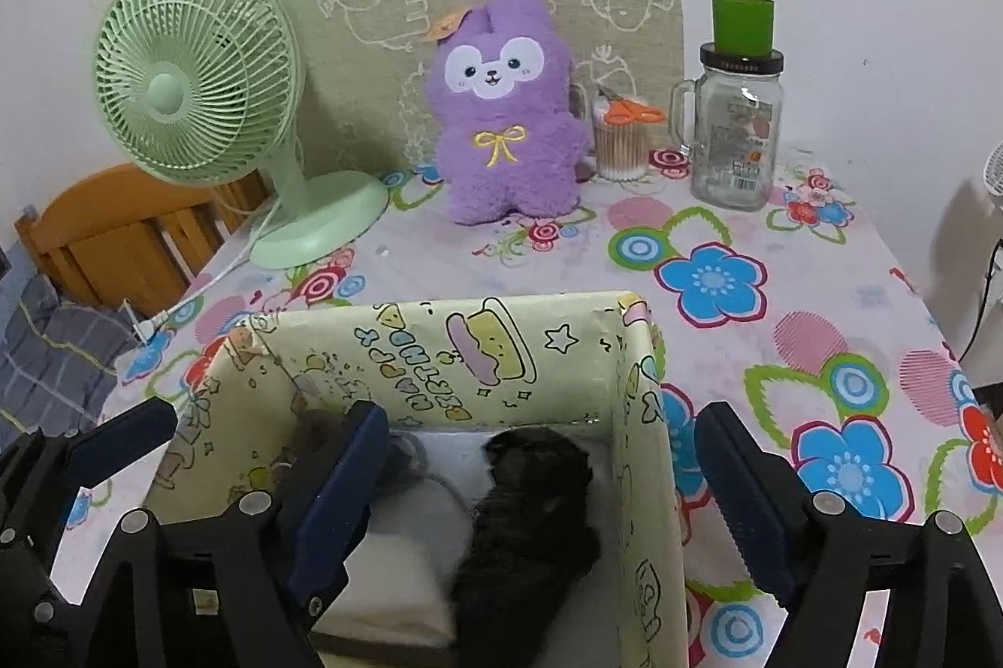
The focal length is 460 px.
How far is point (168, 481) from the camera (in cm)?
13.0
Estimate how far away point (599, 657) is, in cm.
14.3
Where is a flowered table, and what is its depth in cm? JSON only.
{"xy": [808, 312], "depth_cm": 28.1}
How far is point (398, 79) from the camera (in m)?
0.466
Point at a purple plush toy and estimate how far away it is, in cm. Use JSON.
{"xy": [503, 124], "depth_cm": 37.1}
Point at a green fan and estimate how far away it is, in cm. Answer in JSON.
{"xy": [199, 87], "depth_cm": 25.2}
